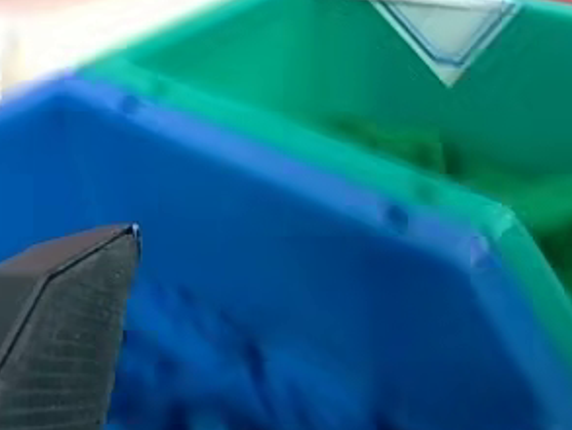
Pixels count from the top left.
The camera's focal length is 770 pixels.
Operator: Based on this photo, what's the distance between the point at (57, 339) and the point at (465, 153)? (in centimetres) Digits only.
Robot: 24.0
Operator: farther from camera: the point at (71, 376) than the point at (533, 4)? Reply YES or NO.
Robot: NO.
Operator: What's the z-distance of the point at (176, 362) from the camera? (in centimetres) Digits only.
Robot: 22.0
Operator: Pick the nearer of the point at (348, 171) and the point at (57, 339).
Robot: point at (57, 339)
